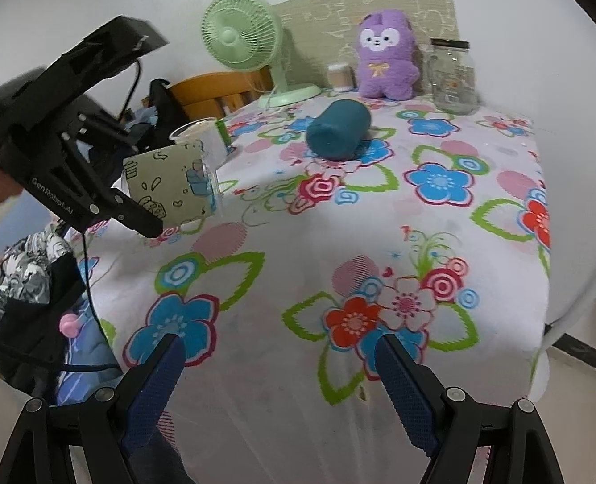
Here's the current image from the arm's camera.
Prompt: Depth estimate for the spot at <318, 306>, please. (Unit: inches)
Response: I'd estimate 7.3 in.

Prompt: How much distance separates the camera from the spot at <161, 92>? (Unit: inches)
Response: That's 38.2 in.

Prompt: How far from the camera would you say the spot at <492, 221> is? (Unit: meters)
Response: Approximately 0.204 m.

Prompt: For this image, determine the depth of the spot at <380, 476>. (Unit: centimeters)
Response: Maybe 9.5 cm.

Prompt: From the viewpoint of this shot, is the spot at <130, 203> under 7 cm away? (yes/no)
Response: no

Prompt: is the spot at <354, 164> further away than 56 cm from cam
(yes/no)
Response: no

